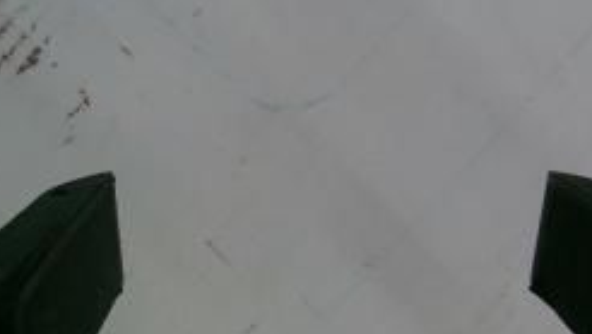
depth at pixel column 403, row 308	0.252m
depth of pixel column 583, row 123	0.261m
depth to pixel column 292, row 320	0.249m
